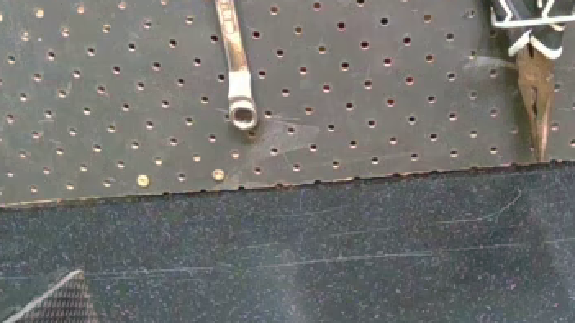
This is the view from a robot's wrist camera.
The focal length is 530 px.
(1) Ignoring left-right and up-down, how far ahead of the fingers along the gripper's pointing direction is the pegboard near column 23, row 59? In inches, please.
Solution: About 8.9in along the axis.
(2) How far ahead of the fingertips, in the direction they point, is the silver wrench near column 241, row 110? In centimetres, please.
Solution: 22.2cm forward.
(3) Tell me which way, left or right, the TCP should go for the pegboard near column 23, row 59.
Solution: Hmm, left.
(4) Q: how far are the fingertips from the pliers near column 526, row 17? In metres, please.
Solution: Something like 0.250m.
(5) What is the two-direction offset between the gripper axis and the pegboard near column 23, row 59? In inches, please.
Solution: It's 8.3in left and 2.0in down.
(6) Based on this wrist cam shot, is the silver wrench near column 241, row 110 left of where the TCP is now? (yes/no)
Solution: yes
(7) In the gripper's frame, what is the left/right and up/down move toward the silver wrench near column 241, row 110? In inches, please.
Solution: It's 2.9in left and 3.2in down.
